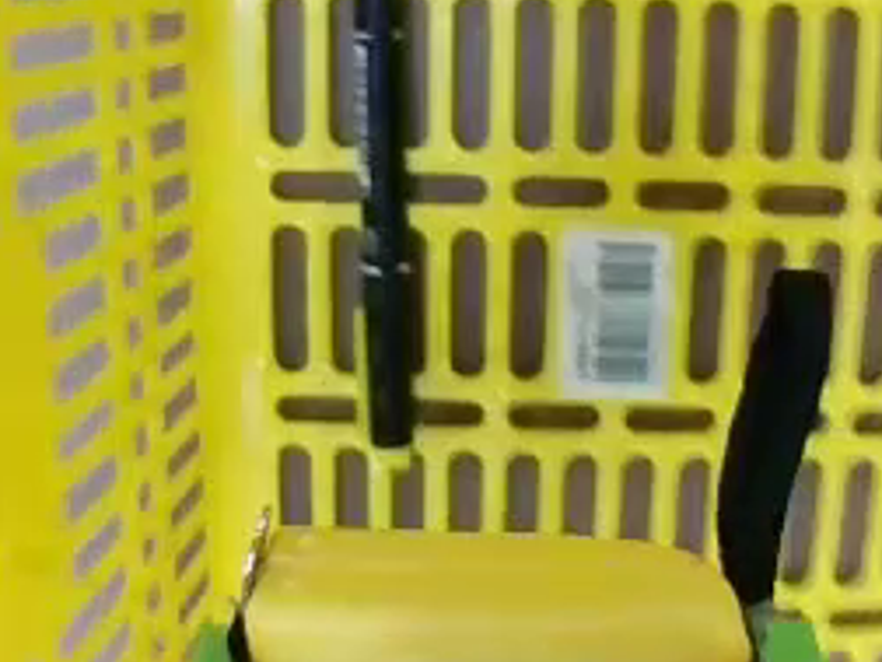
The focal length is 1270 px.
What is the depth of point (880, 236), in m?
0.286
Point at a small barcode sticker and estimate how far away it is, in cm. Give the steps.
Position in the image: (614, 274)
Edge pixels: (617, 232), (617, 397)
Size in pixels = 397 - 232 = 165 px
Actual size ≈ 3.9 cm
Distance = focal length * actual size / size in pixels = 1270 * 3.9 / 165 = 30.0 cm
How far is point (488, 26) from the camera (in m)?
0.277
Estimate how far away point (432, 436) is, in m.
0.300
